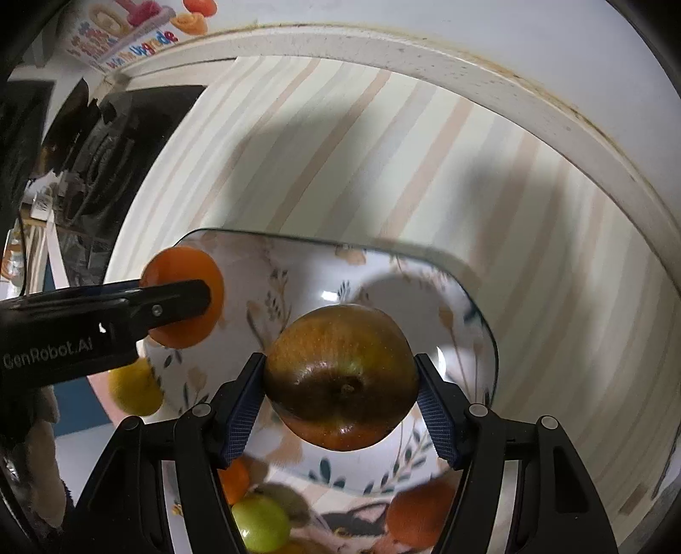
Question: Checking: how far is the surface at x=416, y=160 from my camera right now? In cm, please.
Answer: 17.2 cm, roughly.

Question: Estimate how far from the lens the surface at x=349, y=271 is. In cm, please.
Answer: That's 16.0 cm.

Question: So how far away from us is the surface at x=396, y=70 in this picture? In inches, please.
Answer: I'd say 6.9 in.

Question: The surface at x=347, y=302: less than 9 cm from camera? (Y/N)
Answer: N

